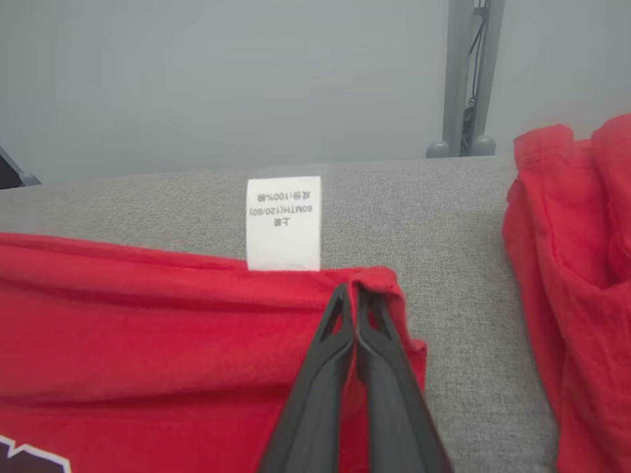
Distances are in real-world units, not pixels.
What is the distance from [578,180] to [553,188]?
1.2 centimetres

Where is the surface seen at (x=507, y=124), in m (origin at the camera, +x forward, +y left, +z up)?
(0.507, -0.309, 0.182)

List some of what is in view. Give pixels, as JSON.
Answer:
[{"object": "smooth white label", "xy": [284, 223]}]

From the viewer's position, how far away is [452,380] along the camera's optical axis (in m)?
0.133

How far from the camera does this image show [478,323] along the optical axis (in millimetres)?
151

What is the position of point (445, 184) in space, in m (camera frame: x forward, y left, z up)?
(0.253, -0.104, 0.041)

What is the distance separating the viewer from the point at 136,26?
1.820 ft

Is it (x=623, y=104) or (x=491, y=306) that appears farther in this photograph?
(x=623, y=104)

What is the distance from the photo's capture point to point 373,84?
51.8cm

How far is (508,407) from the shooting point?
120mm

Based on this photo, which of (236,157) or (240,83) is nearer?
(240,83)

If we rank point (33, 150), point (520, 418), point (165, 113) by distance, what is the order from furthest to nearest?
point (33, 150), point (165, 113), point (520, 418)

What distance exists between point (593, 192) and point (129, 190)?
0.379m

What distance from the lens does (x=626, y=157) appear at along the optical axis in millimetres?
122

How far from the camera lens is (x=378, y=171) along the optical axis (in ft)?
0.958

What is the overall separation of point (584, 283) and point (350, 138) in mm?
520

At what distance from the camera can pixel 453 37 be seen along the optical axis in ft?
1.487

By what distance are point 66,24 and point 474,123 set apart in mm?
682
